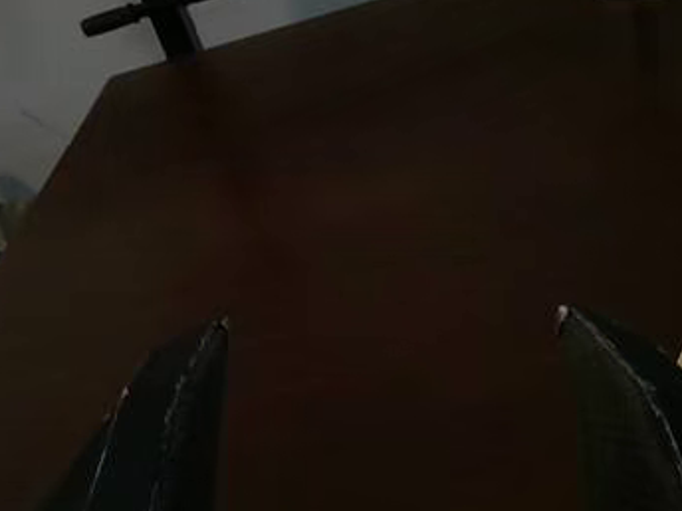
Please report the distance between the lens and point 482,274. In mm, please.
319 millimeters or so.
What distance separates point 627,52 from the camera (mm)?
431 millimeters from the camera.
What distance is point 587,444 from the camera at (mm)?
Point 587,444 sits about 100 millimeters away.
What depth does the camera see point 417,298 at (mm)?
Roughly 320 millimeters.
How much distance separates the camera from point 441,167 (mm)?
About 395 millimeters from the camera.
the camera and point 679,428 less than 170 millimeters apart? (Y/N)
Y
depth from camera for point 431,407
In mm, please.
It's about 272 millimeters away.
